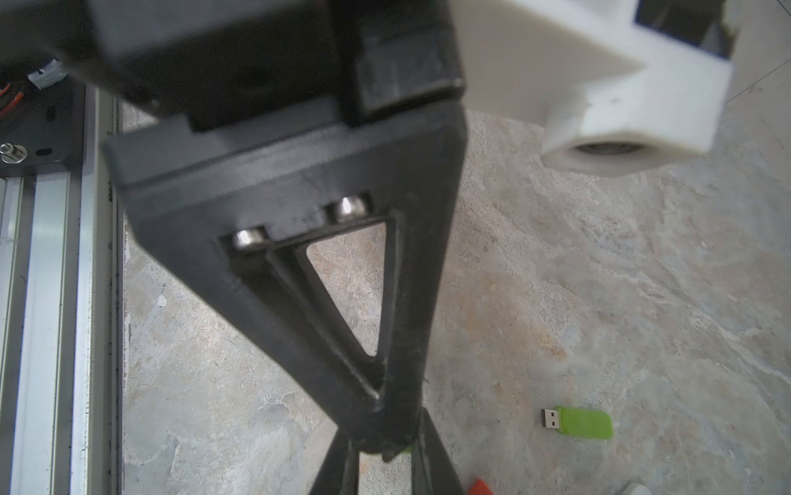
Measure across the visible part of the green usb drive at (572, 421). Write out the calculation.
Real size ≈ 5.3 cm
Opposite edges: (542, 418), (612, 426)
Size in pixels = √((612 − 542)² + (426 − 418)²) = 70 px
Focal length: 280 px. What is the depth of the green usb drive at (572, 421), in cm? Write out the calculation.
Distance from the camera = focal length × real size ÷ size in pixels = 280 × 5.3 ÷ 70 = 21.2 cm
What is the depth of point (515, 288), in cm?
25.0
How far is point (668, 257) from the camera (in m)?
0.28
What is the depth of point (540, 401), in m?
0.22
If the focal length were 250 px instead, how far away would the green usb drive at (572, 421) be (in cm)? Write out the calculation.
Distance from the camera = focal length × real size ÷ size in pixels = 250 × 5.3 ÷ 70 = 18.9 cm
